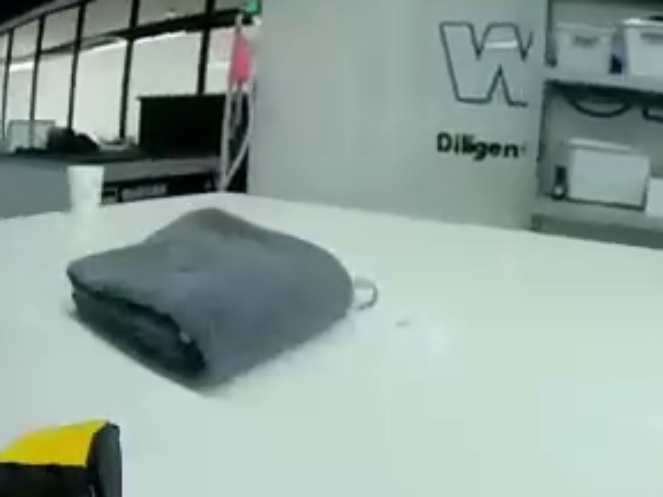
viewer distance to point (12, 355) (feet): 0.9
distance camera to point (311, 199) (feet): 9.6
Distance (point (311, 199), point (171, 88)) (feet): 6.7
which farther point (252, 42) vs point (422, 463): point (252, 42)
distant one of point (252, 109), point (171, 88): point (171, 88)
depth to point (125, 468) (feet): 0.7
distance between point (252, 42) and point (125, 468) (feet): 9.9
